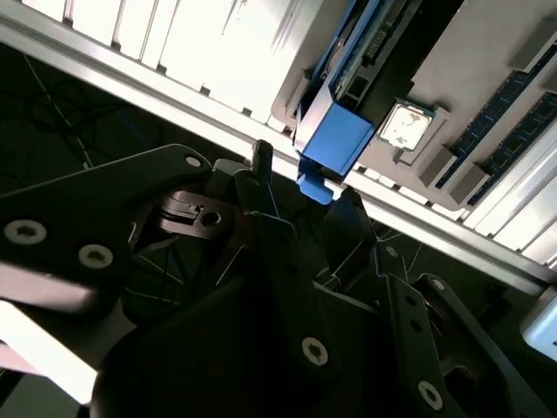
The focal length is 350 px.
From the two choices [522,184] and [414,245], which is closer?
[522,184]

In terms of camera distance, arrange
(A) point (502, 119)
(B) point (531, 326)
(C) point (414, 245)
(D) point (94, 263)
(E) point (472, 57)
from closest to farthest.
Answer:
(D) point (94, 263) → (E) point (472, 57) → (A) point (502, 119) → (B) point (531, 326) → (C) point (414, 245)

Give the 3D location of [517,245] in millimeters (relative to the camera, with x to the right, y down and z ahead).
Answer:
(254, 40, 360)

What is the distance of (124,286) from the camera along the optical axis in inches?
2.57

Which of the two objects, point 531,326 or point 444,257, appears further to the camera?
point 444,257

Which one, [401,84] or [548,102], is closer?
[401,84]

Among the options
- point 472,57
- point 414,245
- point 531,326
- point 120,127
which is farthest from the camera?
point 414,245

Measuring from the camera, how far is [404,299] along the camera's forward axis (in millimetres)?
94

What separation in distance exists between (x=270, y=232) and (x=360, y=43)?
0.10 m

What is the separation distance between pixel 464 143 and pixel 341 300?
0.839ft

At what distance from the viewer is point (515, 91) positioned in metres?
0.26

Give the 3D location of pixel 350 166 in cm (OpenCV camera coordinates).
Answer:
(3.3, -1.9, 15.8)

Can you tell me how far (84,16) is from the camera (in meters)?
0.27

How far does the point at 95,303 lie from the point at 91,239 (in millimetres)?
13

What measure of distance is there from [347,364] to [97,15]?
316 mm

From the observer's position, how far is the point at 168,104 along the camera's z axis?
0.30 meters

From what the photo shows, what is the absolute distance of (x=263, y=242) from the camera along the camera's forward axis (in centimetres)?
8.5

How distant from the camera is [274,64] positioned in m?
0.28

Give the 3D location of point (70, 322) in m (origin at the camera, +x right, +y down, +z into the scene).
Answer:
(-0.038, 0.021, 0.063)

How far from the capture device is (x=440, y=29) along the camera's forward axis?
130 mm

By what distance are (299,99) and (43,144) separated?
1287 mm

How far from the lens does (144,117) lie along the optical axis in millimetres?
1175

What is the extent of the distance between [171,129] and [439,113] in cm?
105.9
